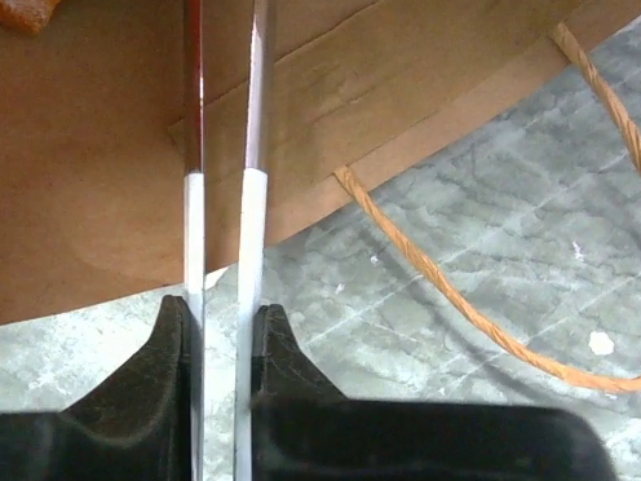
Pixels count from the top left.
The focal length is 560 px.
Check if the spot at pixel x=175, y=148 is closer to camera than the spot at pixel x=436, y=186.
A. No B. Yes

B

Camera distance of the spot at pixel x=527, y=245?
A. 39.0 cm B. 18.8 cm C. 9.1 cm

B

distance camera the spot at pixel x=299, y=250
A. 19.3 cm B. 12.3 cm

A

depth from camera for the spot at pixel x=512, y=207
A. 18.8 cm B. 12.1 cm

A

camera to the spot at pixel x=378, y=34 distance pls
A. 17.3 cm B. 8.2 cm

A

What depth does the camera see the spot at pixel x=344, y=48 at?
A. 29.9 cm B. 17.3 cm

B

